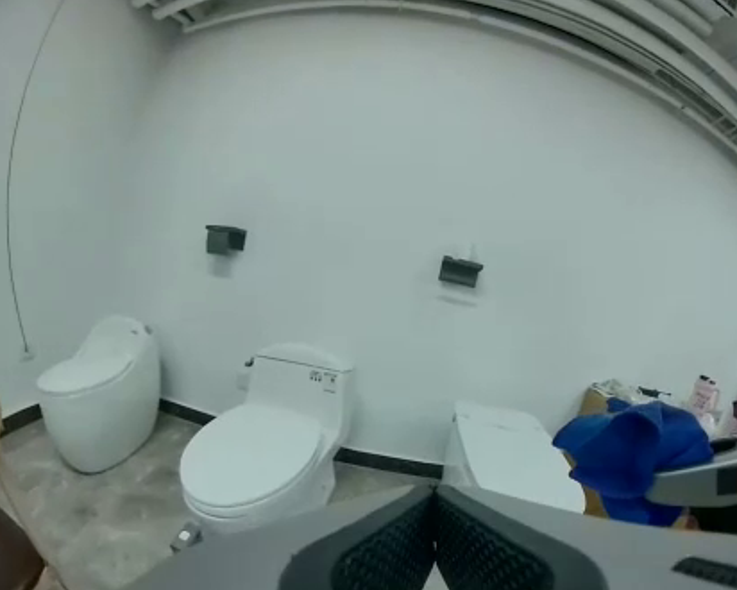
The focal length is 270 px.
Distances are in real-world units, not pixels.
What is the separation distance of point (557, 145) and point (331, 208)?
3.626 feet

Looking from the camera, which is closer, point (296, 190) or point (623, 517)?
point (623, 517)

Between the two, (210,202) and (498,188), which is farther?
(210,202)

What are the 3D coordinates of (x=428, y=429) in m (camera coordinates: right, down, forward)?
(0.277, 0.661, 1.188)

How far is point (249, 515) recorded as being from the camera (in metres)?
0.486

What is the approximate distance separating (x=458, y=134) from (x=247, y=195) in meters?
1.034

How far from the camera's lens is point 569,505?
430 millimetres

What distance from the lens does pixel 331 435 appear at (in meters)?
0.878

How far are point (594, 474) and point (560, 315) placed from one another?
3.859ft

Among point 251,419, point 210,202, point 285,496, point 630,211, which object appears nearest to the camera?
point 285,496

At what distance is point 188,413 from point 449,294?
1646 mm

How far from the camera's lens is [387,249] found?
1.227m

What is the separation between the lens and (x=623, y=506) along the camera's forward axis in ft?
0.354

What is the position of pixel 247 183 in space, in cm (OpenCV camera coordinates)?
(-61.1, -56.8, 136.4)

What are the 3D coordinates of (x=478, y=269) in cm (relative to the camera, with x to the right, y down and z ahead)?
(44.8, -12.1, 107.2)

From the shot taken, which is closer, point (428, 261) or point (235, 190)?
point (428, 261)

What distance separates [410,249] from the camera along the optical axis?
3.960 ft

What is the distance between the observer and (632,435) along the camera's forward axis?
0.113 m

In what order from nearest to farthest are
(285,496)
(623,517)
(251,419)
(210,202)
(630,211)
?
(623,517) → (285,496) → (251,419) → (630,211) → (210,202)

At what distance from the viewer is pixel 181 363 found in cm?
145.7

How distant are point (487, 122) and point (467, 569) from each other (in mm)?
1506

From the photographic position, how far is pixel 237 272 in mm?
1376

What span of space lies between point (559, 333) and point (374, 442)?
1077mm
